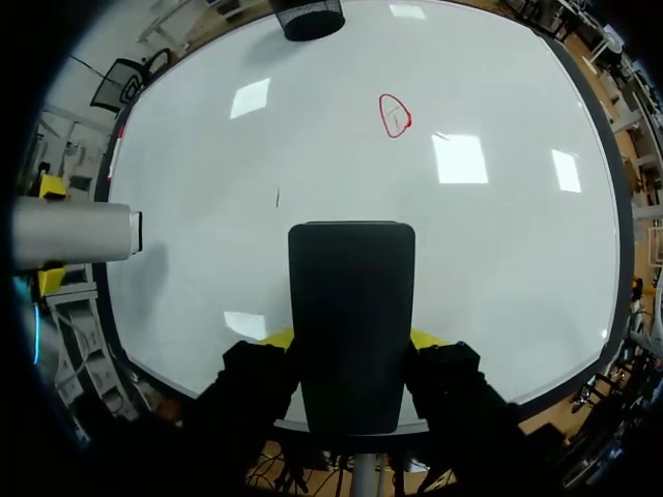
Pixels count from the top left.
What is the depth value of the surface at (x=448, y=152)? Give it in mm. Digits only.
156
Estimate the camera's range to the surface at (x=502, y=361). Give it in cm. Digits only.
15.0
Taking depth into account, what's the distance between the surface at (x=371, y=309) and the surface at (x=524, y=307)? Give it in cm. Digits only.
17.4
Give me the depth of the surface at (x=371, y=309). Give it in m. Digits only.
0.078
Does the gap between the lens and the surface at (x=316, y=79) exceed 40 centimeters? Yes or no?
no
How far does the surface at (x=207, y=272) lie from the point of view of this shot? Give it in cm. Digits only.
18.8
